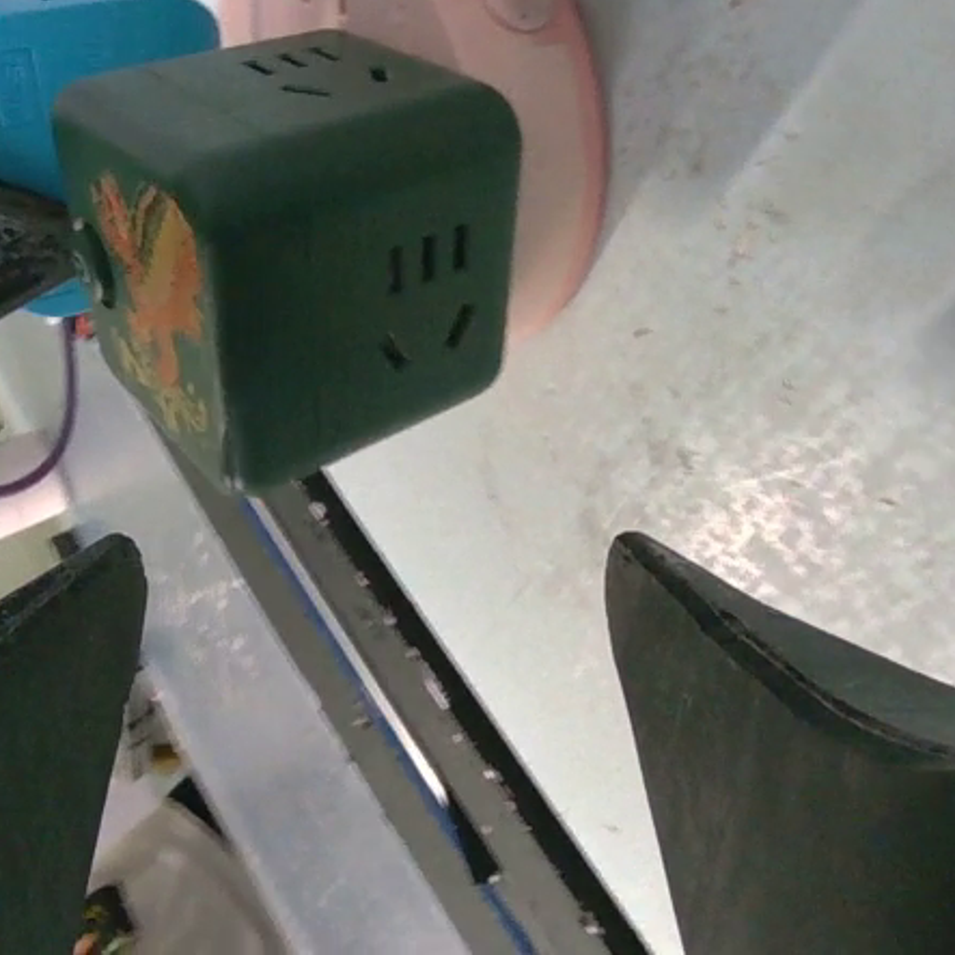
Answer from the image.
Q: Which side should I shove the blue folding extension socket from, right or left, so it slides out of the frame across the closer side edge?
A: Right
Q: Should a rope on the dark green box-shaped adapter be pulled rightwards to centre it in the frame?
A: Yes
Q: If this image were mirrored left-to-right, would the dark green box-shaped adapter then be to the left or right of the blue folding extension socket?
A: Left
